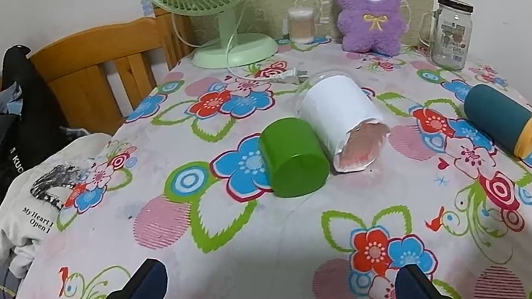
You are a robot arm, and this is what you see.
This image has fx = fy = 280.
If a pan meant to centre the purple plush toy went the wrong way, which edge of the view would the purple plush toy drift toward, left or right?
right
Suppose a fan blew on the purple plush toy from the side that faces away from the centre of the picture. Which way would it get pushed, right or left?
left
